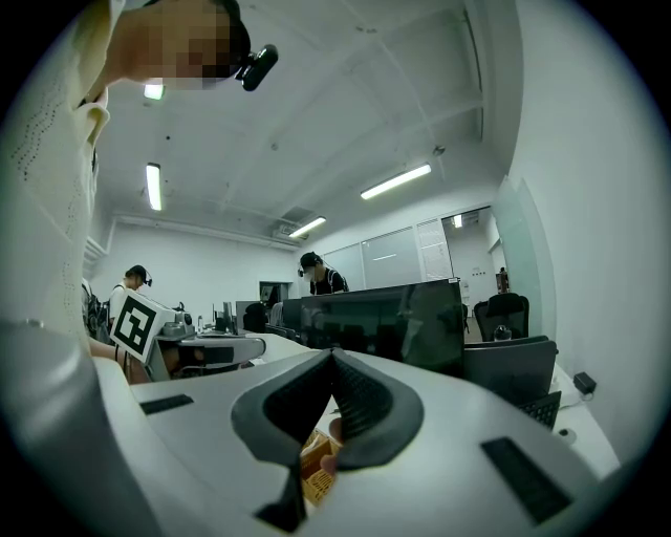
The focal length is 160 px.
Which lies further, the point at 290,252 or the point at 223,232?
the point at 290,252

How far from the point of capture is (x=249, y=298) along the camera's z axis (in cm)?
412.8

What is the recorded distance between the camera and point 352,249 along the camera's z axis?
3.766 m

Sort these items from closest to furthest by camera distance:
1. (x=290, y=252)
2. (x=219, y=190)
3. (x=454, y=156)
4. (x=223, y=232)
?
1. (x=454, y=156)
2. (x=219, y=190)
3. (x=223, y=232)
4. (x=290, y=252)

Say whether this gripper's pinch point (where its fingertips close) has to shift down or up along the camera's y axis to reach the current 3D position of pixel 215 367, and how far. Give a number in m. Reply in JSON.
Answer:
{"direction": "down", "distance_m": 0.065}

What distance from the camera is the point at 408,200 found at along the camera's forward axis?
9.669 ft

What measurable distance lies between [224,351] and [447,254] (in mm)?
3185

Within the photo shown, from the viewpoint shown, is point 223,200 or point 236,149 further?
point 223,200

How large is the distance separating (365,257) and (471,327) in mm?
2533

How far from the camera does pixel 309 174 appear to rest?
293.1 cm

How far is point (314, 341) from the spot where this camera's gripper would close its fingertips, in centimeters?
58.4

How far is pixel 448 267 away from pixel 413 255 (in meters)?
0.683

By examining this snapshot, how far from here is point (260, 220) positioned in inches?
168.63

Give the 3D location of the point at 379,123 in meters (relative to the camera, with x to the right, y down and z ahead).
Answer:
(0.692, -2.303, 1.936)

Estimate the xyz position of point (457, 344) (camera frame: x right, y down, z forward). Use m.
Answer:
(0.305, 0.189, 0.315)

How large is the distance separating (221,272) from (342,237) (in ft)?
10.925

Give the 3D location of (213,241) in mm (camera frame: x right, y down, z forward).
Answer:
(-3274, -724, 3618)

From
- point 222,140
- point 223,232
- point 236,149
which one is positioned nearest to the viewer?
point 222,140

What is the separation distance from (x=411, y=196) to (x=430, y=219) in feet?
2.107

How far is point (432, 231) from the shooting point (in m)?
2.663

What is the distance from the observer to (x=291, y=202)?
353.0cm

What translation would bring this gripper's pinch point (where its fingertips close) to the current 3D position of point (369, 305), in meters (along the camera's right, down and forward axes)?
(0.119, 0.068, 0.395)

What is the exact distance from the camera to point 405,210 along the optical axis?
9.811 feet

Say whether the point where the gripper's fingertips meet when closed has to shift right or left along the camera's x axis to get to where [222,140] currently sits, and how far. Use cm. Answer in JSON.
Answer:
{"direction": "left", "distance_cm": 174.2}

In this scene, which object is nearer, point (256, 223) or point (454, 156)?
point (454, 156)

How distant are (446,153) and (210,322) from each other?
21.522ft

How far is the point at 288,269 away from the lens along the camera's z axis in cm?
518.6
